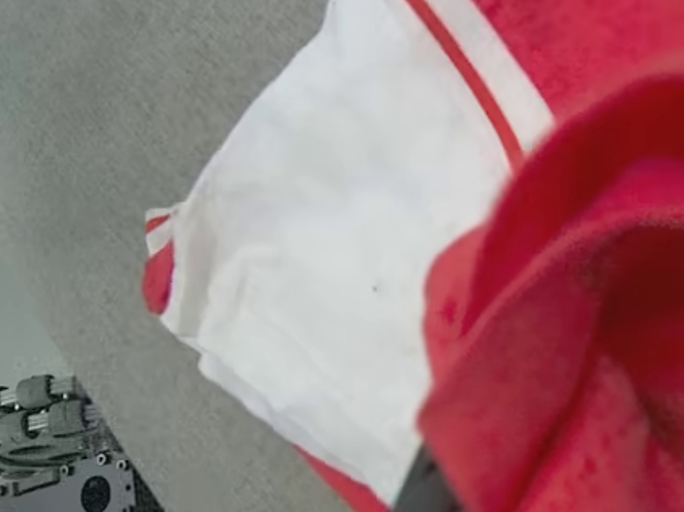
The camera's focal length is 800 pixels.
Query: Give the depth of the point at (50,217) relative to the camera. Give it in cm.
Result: 31.6 cm
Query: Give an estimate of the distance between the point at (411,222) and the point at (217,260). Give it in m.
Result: 0.064 m
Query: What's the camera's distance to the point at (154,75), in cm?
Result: 29.2 cm
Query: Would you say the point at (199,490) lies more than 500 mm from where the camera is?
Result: no
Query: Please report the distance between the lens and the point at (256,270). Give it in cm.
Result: 22.2 cm
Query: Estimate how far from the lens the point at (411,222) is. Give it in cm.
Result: 19.5 cm
